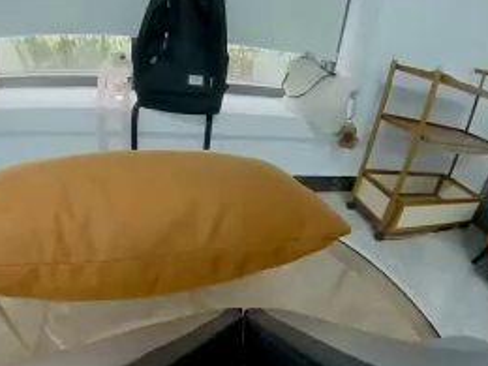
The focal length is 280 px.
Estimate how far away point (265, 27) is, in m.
1.056
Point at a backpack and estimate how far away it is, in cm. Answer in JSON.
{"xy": [181, 38], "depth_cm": 87.6}
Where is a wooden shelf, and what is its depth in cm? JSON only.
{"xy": [438, 137], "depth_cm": 88.9}
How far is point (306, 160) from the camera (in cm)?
119.9
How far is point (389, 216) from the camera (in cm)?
100.8
